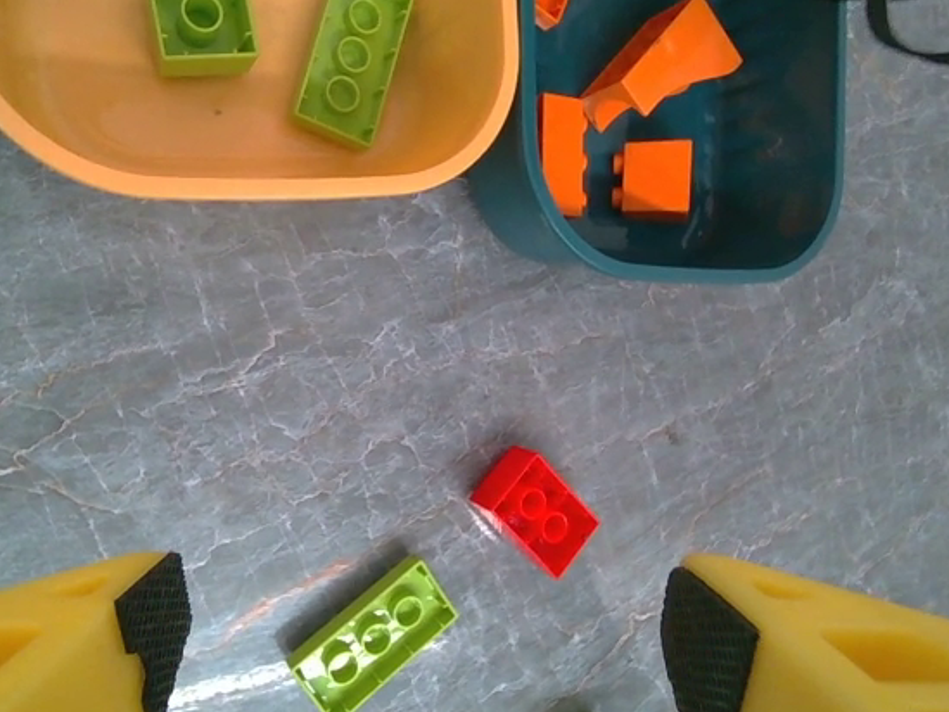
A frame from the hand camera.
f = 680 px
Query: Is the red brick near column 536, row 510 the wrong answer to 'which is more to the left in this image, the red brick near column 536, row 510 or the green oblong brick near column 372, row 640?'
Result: Yes
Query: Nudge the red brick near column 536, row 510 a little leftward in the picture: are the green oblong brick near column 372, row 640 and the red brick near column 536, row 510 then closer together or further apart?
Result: Closer together
